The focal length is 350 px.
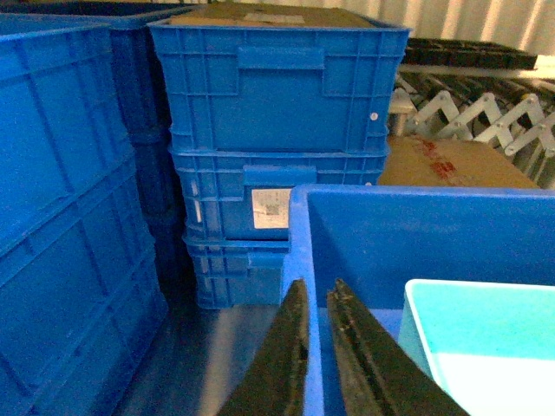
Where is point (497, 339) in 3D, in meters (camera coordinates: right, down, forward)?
(0.231, 0.135, 0.382)

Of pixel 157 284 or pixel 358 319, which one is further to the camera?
pixel 157 284

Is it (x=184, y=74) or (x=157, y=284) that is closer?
(x=184, y=74)

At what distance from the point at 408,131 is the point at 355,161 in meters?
0.562

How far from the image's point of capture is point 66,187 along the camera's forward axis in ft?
1.239

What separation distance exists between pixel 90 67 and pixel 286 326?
438mm

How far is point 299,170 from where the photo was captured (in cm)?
50.1

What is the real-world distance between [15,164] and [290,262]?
263 millimetres

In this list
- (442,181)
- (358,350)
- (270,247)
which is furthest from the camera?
(442,181)

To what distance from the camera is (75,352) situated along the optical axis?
39.9 cm

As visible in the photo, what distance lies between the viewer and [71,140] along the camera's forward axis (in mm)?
380

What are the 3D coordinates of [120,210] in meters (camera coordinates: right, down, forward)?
(-0.224, -0.008, 0.477)

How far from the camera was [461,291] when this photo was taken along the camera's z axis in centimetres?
34.5

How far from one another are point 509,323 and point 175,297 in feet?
1.801

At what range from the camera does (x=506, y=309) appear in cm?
35.5

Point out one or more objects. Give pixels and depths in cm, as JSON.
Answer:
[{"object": "turquoise box", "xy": [486, 329], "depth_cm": 37.5}]

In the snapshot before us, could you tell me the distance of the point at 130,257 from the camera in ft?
1.651

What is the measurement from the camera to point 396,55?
1.438ft
